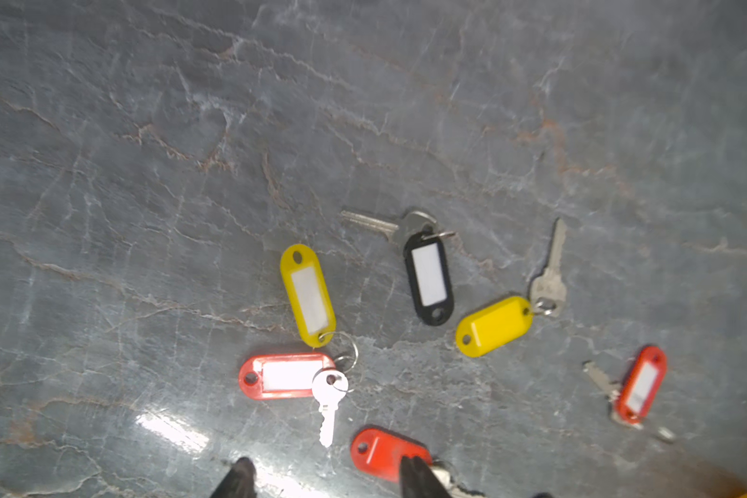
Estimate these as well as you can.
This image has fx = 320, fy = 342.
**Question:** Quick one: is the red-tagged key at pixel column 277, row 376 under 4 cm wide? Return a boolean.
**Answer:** true

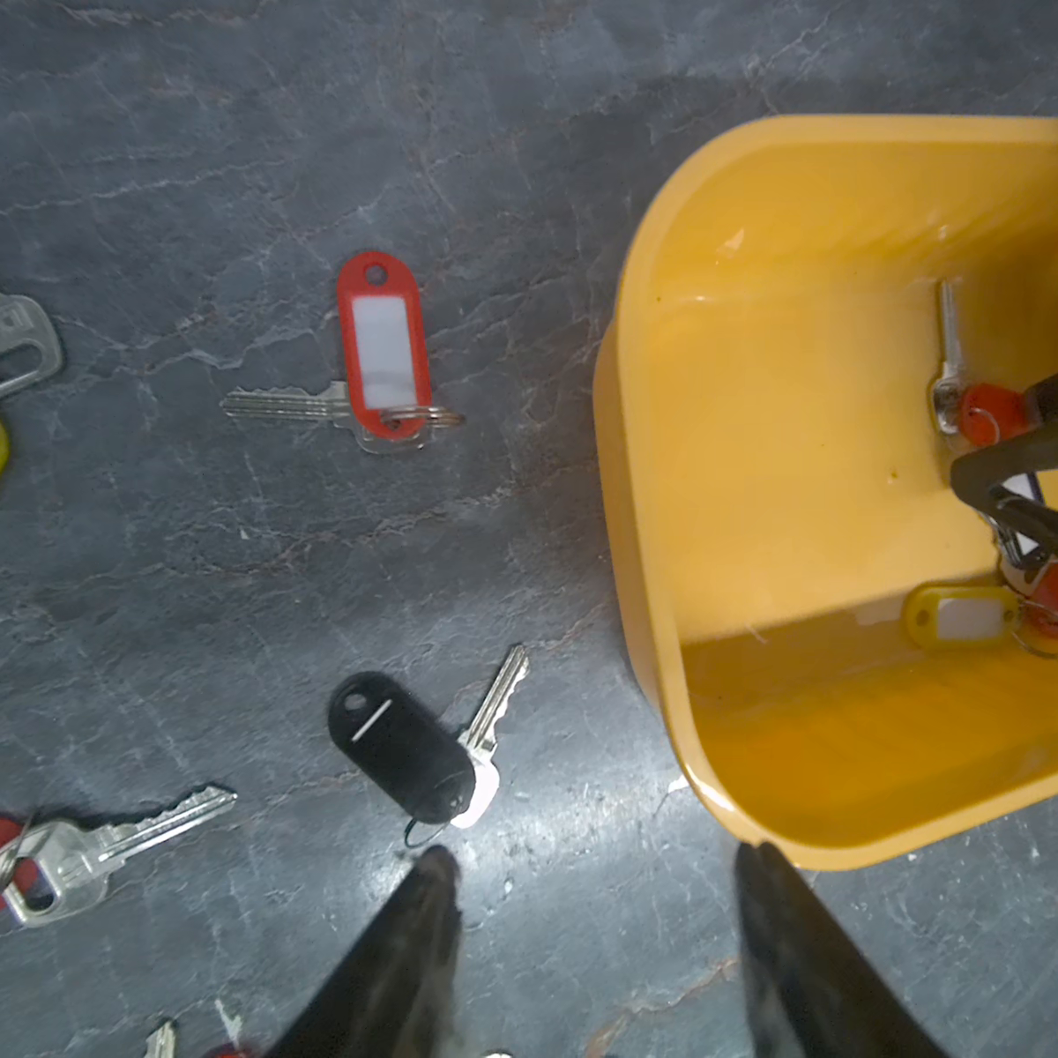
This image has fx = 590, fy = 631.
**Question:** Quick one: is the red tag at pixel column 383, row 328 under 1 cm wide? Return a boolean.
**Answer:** false

